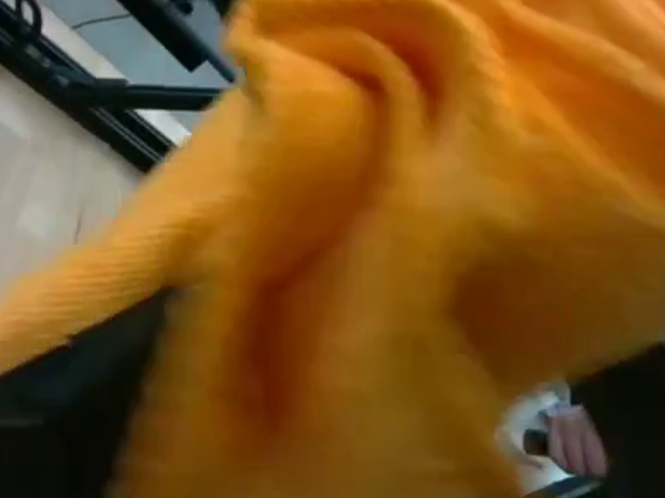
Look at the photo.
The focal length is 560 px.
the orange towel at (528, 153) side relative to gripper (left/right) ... right
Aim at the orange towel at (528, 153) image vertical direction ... up
